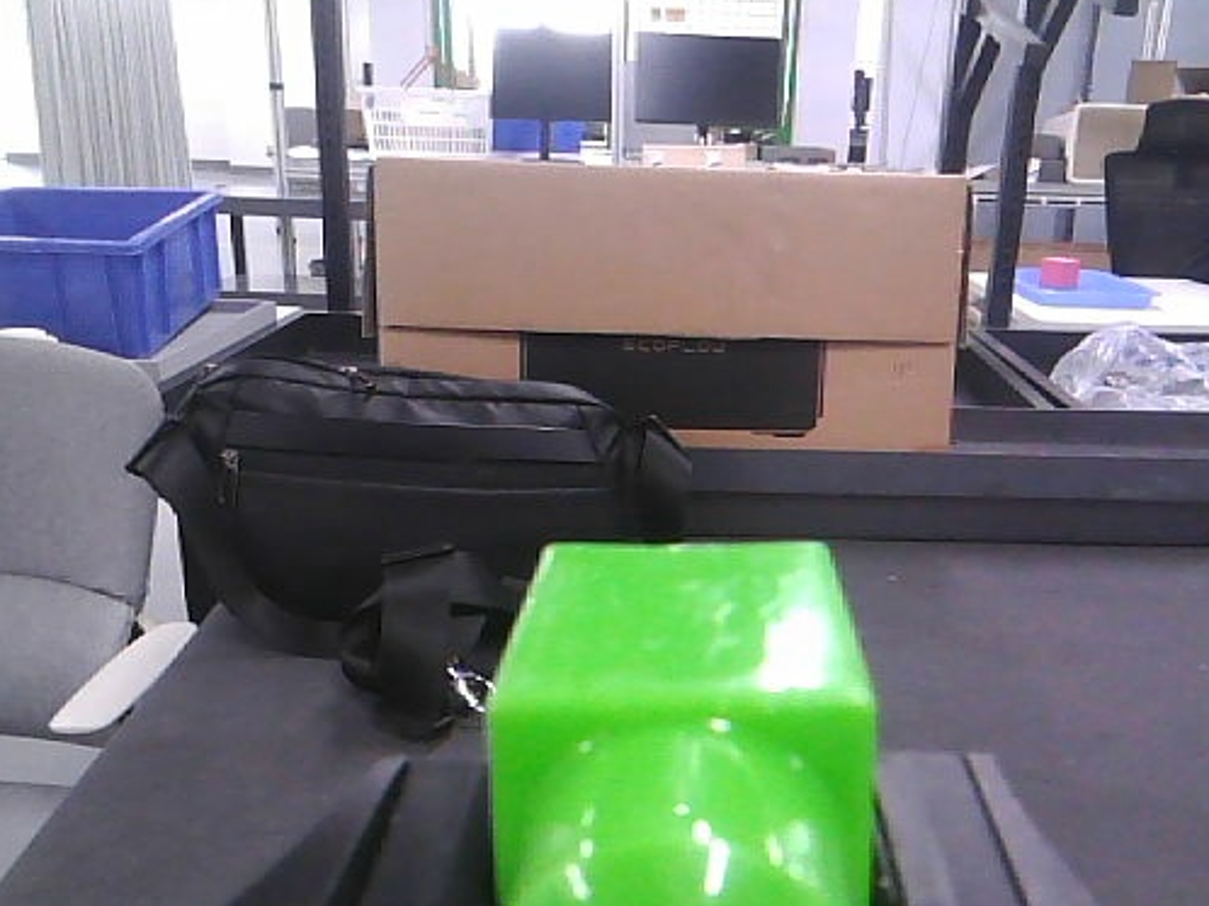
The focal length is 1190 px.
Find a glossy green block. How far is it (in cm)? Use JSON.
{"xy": [678, 669], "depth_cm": 9.0}
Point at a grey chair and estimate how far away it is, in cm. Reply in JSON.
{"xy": [10, 523], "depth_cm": 116.2}
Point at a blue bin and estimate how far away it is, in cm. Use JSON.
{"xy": [61, 263], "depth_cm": 139.8}
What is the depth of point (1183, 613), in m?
0.844
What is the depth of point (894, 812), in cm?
9.1
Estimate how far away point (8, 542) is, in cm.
116.5
